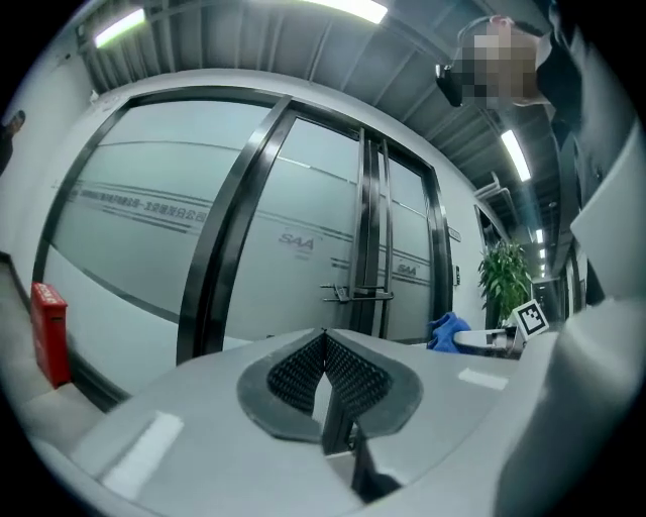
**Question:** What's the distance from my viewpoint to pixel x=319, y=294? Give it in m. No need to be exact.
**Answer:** 0.78m

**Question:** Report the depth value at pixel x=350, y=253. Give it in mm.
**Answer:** 851mm

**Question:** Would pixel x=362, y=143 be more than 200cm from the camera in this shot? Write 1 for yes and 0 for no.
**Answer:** 0

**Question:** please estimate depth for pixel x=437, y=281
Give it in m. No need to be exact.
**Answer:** 1.11m

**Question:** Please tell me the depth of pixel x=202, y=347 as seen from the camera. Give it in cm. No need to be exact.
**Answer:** 52cm

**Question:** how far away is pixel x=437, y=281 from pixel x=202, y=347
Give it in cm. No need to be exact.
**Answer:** 164cm

